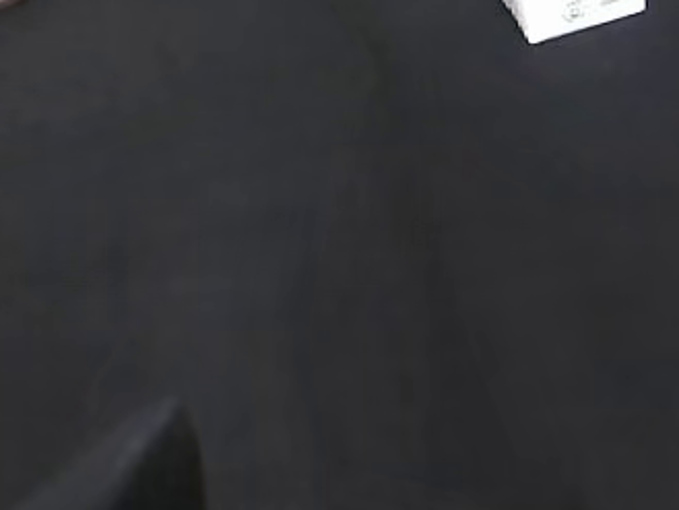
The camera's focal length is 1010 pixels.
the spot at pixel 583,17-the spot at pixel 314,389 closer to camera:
the spot at pixel 314,389
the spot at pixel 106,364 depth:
330 millimetres
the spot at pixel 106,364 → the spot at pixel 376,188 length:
105 millimetres
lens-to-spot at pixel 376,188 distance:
351 millimetres
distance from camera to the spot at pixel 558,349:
300 millimetres
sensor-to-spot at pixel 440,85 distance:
374 millimetres
